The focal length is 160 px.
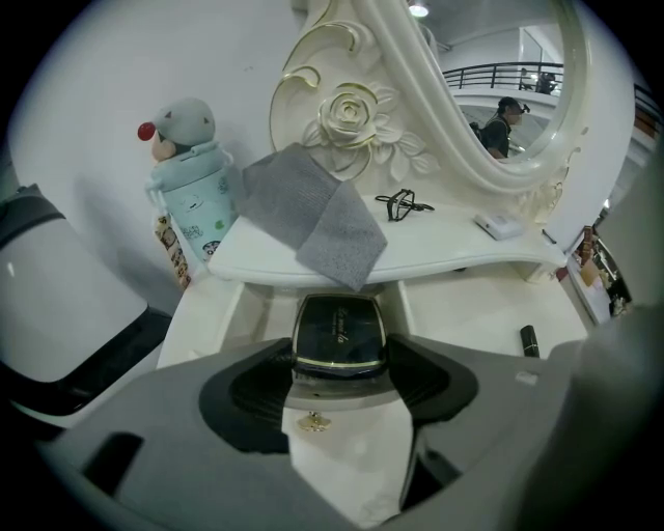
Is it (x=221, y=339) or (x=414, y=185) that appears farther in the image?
(x=414, y=185)

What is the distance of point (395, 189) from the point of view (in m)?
0.196

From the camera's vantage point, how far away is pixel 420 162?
0.170 m

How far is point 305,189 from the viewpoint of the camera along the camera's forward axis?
0.131 meters

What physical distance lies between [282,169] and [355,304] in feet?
0.468

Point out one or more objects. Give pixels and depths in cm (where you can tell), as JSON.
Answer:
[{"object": "black compact", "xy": [339, 333], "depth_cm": 9.0}, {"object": "pale blue character bottle", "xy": [191, 187]}, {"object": "open drawer", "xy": [240, 306], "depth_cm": 11.5}, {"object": "eyelash curler", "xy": [406, 204], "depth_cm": 16.6}, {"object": "grey cloth", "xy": [317, 213], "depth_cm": 12.5}]

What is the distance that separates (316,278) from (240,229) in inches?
3.91

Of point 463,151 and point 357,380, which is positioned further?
point 463,151

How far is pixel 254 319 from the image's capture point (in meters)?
0.136

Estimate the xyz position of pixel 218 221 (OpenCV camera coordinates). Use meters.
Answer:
(-0.130, -0.046, 0.147)

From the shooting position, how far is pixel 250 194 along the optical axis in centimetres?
14.9

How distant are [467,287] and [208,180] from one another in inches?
15.17

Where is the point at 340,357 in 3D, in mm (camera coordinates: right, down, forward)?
(3, 52, 80)

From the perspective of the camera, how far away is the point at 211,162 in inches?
4.42

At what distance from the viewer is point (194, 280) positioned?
7.89 inches

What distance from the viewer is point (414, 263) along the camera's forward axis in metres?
0.124

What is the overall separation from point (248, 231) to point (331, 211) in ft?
0.271

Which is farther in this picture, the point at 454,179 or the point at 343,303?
the point at 454,179
